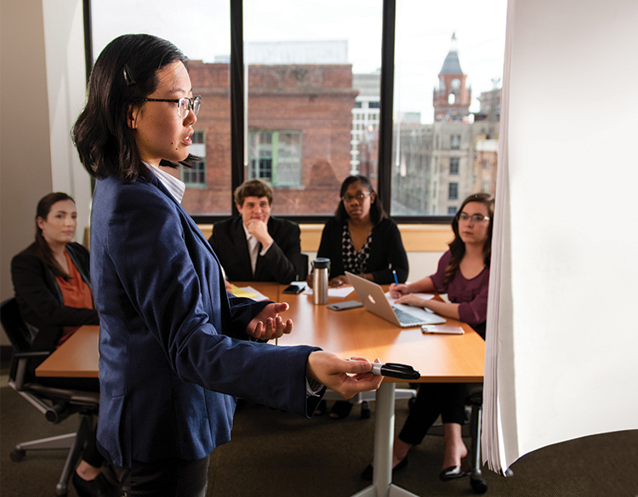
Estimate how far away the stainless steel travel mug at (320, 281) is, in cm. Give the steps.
Edges: (321, 257), (320, 304)
Real size ≈ 24.3 cm
Size in the image = √((321 - 320)² + (304 - 257)²) = 47 px
Focal length ≈ 520 px
Depth = focal length × real size / size in the image = 520 × 24.3 / 47 = 268.9 cm
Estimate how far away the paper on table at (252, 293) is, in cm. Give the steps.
Edges: (231, 290), (268, 297)
Real size ≈ 20.7 cm
Size in the image = √((268 - 231)² + (297 - 290)²) = 38 px
Depth = focal length × real size / size in the image = 520 × 20.7 / 38 = 283.3 cm
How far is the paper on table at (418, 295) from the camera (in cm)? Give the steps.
Edges: (384, 295), (433, 297)
Real size ≈ 26.9 cm
Size in the image = √((433 - 384)² + (297 - 295)²) = 49 px
Depth = focal length × real size / size in the image = 520 × 26.9 / 49 = 285.5 cm
